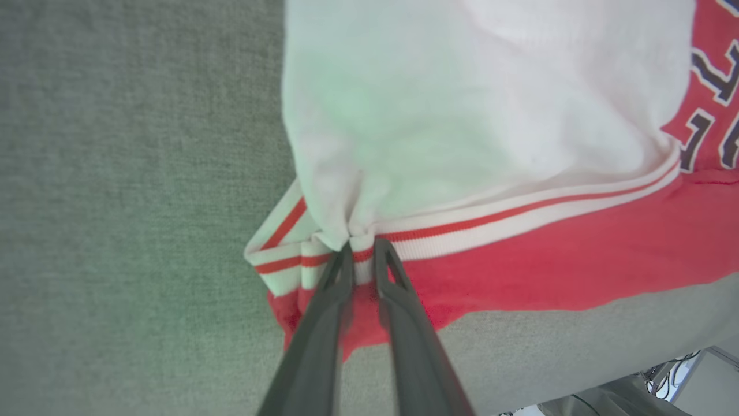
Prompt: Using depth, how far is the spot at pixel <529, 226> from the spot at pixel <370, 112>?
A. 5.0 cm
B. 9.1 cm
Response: B

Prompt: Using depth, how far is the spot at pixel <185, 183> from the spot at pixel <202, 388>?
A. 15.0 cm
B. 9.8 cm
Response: B

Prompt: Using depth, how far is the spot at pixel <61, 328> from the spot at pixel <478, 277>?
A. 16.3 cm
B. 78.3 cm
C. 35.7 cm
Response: A

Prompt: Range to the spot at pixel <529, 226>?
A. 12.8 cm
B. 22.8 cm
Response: A

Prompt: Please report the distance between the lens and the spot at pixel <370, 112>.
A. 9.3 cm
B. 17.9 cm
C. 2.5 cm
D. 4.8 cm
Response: A

